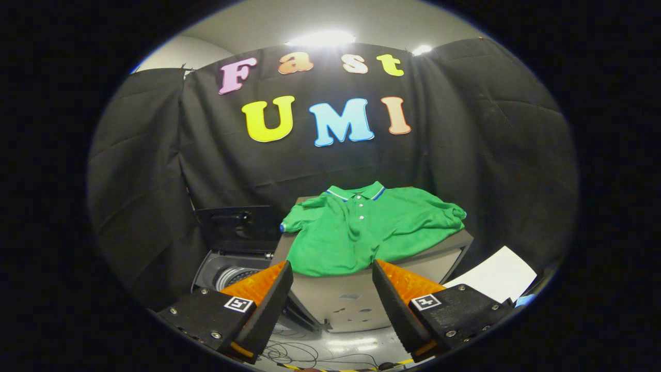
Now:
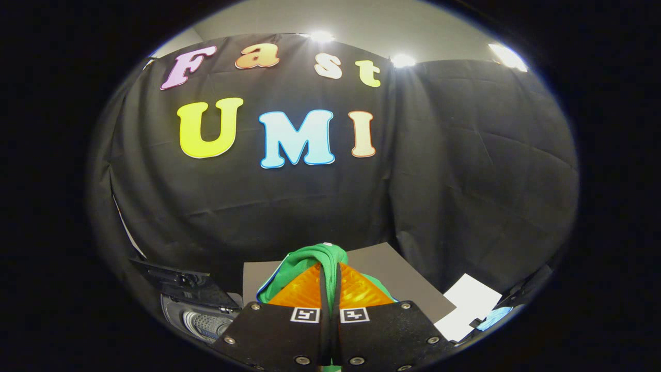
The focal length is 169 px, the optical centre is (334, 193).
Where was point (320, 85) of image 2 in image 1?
[352, 79]
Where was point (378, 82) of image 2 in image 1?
[401, 72]
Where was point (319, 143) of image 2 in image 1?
[360, 124]
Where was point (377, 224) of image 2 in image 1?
hidden
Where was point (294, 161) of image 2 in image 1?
[341, 139]
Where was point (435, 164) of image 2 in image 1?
[463, 135]
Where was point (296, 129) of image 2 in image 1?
[340, 115]
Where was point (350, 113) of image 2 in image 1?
[382, 99]
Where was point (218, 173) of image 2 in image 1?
[280, 152]
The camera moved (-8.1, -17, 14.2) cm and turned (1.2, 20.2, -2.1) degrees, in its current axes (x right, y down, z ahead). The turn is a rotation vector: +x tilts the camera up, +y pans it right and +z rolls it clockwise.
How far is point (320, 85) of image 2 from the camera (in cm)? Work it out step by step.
Match in image 1: (352, 79)
Lens distortion: too large to triangulate
Depth ≈ 71.2 cm
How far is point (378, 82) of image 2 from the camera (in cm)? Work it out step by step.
Match in image 1: (401, 72)
Lens distortion: too large to triangulate
Depth ≈ 84.8 cm
